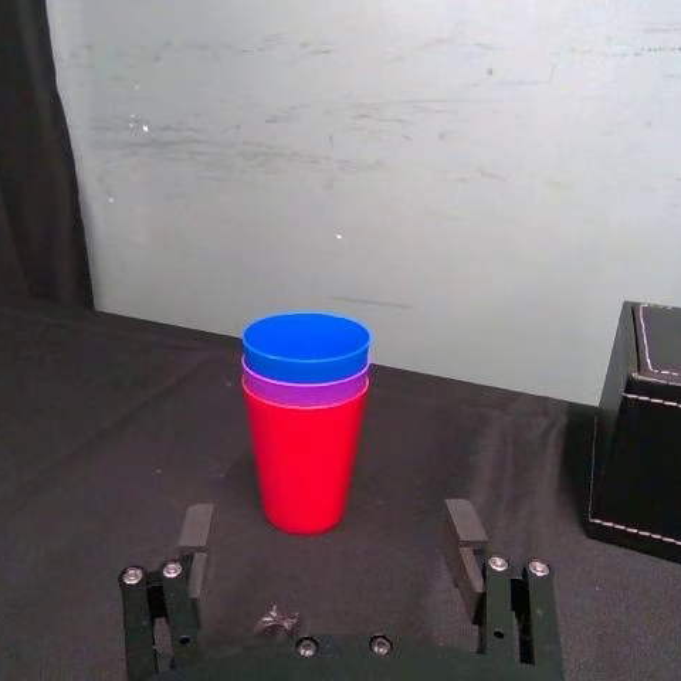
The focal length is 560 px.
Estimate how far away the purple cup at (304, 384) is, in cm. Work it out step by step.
Actual size ≈ 5.7 cm
Opposite edges: (244, 380), (363, 389)
Apparent size = √((363 − 244)² + (389 − 380)²) = 119 px
Distance from the camera = focal length × actual size / apparent size = 560 × 5.7 / 119 = 26.8 cm
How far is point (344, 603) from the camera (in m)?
0.254
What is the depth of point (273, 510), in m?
0.298
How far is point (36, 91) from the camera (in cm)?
82.3
